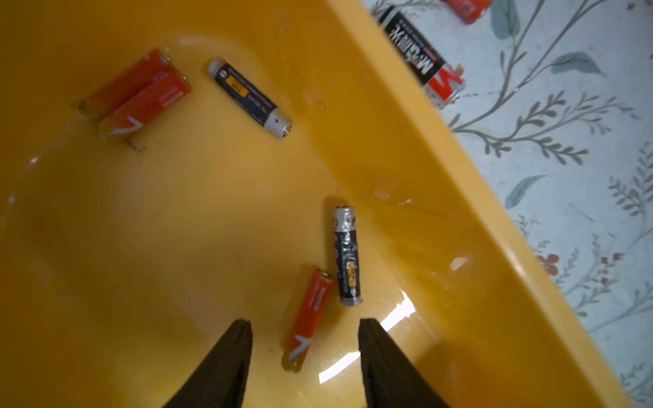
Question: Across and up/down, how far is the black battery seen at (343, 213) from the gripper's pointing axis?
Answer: right: 0.013 m, up: 0.041 m

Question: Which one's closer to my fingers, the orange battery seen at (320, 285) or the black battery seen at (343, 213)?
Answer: orange battery

